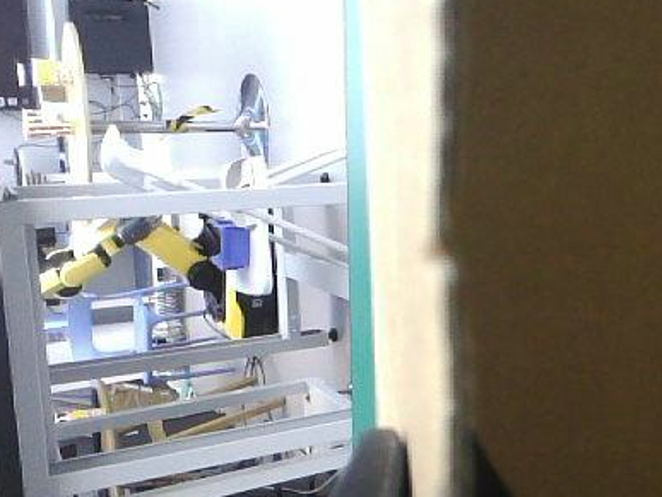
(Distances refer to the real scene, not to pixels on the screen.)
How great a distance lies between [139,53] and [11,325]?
12.262 ft

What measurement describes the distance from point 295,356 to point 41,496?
5.418ft

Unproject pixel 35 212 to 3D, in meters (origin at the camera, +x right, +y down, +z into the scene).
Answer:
(-0.665, -0.080, 2.004)

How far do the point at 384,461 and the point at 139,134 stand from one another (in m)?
4.820

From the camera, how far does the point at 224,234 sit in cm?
336.0

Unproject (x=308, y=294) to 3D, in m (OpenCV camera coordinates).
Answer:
(-0.086, 0.181, 3.318)

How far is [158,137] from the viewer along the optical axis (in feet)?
15.405

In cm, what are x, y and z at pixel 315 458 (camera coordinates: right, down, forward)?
(-3.9, 54.1, 217.4)

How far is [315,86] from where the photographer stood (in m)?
3.388

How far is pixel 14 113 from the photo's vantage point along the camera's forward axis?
517.6 cm

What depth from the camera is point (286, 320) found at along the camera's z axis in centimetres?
321.2

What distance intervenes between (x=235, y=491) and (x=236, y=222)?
1.416m

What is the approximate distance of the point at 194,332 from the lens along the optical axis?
458.4cm

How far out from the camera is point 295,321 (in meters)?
3.251

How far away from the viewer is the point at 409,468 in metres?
0.103

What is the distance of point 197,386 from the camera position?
4.060 meters
